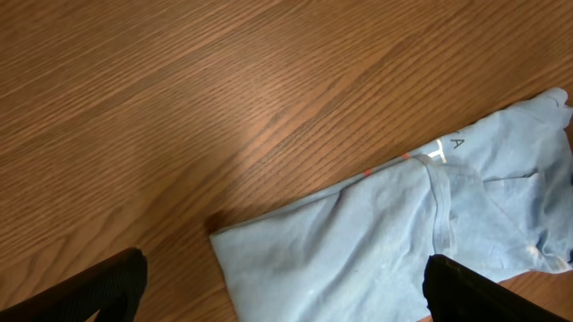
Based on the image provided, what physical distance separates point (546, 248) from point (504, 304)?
0.393 metres

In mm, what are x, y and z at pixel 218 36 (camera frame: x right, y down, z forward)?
(-69, -125, 287)

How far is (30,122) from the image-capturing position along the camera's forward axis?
0.853ft

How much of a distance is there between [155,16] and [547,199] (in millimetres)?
480

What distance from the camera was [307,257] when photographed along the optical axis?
30.0 centimetres

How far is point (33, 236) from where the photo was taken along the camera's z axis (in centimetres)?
26.3

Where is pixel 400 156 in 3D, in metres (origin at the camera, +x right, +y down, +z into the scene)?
(0.128, -0.006, 0.328)

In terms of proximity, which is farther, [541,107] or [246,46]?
[541,107]

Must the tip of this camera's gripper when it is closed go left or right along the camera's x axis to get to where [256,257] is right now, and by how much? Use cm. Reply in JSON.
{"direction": "left", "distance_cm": 2.9}

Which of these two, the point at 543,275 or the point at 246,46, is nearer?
the point at 246,46

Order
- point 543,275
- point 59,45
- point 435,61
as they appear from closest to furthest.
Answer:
point 59,45
point 435,61
point 543,275

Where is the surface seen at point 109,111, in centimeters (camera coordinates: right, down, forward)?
(-16.7, -4.8, 27.2)

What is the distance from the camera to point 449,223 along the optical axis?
1.045ft

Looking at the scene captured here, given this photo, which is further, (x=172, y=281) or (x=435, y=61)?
(x=435, y=61)

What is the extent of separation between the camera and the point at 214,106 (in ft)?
0.949

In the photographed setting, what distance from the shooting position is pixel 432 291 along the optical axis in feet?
0.297

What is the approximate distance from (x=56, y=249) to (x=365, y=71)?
1.160 ft

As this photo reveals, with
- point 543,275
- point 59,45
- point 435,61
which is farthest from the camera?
point 543,275

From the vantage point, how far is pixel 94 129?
0.270 meters

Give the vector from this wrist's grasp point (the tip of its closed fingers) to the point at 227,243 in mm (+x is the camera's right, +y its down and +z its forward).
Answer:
(-57, 46, 188)

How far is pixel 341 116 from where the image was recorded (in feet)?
1.030

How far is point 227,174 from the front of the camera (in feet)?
0.964

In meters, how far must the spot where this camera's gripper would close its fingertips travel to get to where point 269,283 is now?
0.210

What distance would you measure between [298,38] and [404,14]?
0.126 meters

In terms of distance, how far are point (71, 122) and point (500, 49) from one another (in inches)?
18.66

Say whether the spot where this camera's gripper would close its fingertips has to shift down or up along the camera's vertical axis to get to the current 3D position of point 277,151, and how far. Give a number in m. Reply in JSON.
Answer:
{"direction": "up", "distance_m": 0.044}
